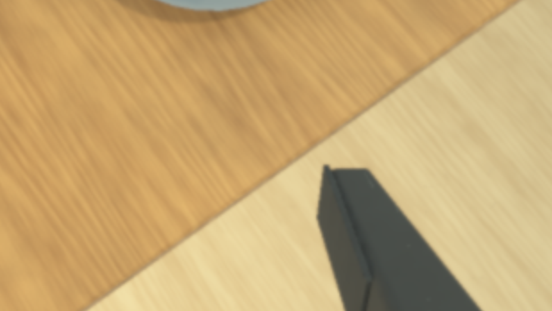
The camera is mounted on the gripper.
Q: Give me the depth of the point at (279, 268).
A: about 100.4 centimetres
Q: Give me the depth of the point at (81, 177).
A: about 33.7 centimetres
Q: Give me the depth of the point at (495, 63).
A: about 107.7 centimetres
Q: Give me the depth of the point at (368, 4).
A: about 36.2 centimetres
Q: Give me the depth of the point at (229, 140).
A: about 34.5 centimetres
